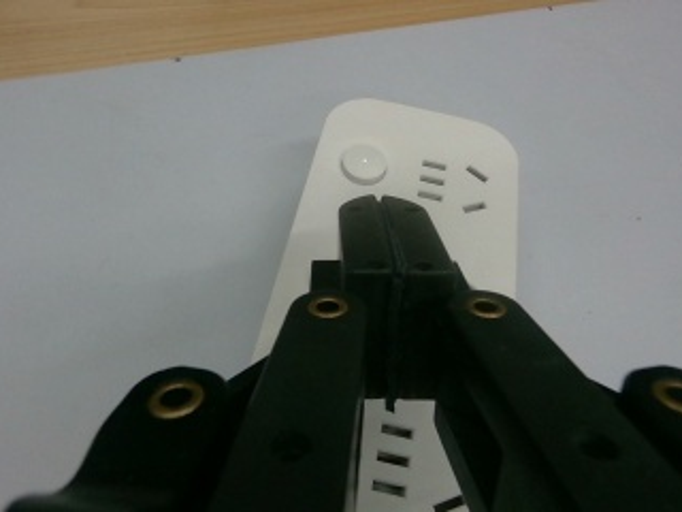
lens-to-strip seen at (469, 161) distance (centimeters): 15
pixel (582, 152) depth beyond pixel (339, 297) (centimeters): 13
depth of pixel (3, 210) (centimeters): 17
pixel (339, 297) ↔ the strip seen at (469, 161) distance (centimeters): 9
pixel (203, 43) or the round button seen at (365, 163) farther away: pixel (203, 43)
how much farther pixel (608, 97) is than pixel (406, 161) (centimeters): 7
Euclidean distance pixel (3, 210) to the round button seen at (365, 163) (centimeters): 13
